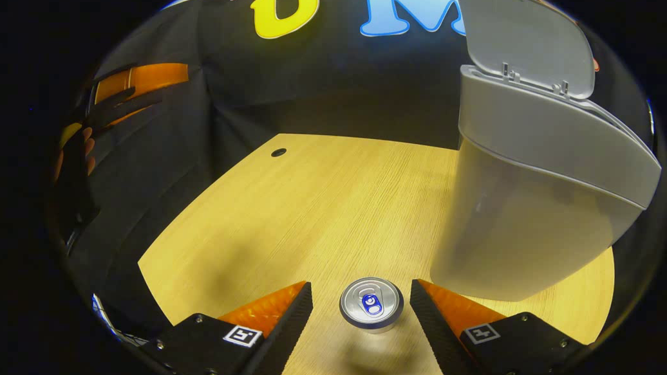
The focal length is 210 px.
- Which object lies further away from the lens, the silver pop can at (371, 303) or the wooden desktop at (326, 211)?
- The wooden desktop
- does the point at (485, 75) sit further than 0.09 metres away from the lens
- Yes
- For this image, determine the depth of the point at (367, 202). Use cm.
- 40.0 centimetres
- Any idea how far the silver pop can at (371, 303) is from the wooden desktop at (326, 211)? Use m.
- 0.266 metres
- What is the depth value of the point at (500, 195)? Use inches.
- 4.2 inches
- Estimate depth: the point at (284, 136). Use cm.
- 76.0 centimetres
